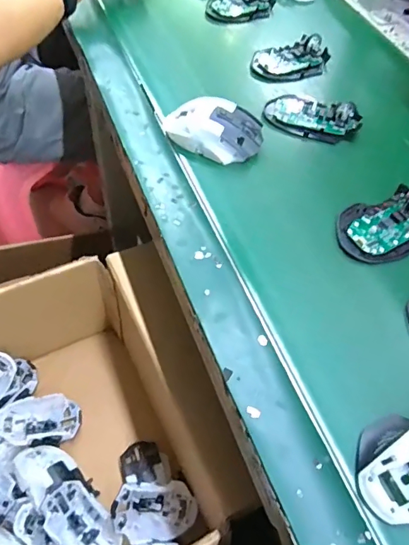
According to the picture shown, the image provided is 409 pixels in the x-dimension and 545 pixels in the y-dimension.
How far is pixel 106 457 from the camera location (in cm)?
64.5

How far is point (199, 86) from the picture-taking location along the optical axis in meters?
0.580

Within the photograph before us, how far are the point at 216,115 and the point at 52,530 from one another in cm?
52.8

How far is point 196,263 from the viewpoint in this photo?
1.389 ft

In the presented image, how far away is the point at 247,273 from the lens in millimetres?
431

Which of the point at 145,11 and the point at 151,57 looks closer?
the point at 151,57

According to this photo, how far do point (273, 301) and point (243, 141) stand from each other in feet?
0.629

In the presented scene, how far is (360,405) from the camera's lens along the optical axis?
36.4 cm

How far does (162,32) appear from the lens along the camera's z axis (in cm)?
65.4

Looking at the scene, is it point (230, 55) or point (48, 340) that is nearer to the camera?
point (230, 55)

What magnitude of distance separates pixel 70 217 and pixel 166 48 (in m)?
0.571

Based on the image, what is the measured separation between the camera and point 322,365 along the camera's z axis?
1.272ft

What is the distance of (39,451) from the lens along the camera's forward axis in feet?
2.024

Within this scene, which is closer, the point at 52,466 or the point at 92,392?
the point at 52,466

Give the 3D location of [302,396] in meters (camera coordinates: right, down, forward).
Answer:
(0.081, 0.102, 0.367)

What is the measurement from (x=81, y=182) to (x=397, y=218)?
78.1cm

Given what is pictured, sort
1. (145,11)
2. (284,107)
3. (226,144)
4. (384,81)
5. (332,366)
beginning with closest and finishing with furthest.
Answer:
(332,366)
(226,144)
(284,107)
(384,81)
(145,11)

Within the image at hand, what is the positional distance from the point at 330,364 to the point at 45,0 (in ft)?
1.837

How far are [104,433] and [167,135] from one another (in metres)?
0.439

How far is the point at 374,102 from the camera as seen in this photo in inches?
23.59

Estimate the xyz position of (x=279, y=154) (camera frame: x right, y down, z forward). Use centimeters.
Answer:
(8.7, -13.7, 51.8)

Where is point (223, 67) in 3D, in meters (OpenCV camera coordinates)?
(0.026, -0.282, 0.612)

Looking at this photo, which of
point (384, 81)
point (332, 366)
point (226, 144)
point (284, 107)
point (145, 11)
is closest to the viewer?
point (332, 366)
